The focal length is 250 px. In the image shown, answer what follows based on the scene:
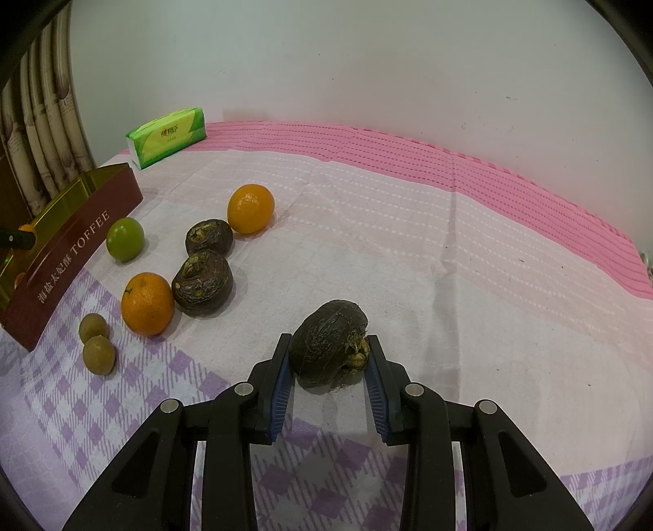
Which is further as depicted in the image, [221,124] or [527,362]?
[221,124]

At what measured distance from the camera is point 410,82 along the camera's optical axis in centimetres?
27.7

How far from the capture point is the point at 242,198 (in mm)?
170

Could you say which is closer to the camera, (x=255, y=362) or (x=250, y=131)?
(x=255, y=362)

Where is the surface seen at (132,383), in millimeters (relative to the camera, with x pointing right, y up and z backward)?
(-116, -64, -106)

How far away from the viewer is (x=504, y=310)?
0.144 m

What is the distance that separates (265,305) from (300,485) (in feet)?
0.335

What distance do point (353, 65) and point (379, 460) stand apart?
0.453 metres

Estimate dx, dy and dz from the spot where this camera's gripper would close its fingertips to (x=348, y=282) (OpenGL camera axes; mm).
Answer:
(12, 33, -30)

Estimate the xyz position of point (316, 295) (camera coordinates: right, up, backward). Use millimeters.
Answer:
(-6, -12, -152)

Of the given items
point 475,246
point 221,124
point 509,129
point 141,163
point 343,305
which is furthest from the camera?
point 221,124

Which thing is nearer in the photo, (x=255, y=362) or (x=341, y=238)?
(x=255, y=362)

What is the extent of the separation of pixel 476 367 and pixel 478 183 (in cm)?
24.7

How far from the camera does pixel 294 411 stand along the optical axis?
0.108 m

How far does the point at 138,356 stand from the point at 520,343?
0.245 meters

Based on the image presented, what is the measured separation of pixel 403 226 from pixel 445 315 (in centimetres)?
8.6

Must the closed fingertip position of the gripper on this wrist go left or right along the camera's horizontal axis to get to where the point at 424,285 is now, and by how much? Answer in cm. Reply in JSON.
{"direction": "right", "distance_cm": 6.3}

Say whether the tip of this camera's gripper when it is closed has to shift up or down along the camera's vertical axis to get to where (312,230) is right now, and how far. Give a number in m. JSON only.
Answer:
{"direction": "up", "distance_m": 0.072}

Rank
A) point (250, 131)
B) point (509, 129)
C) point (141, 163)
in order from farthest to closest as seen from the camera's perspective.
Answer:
point (250, 131) → point (141, 163) → point (509, 129)

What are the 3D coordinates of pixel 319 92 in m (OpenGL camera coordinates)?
(-0.013, 0.306, -0.338)

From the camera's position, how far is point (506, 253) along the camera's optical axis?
181 mm

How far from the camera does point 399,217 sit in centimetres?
20.6

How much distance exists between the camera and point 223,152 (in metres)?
0.308

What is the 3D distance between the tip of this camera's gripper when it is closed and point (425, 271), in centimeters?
8.6

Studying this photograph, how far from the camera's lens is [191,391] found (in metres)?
0.110

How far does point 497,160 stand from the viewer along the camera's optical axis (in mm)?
304

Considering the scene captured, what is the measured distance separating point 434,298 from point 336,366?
0.085 meters
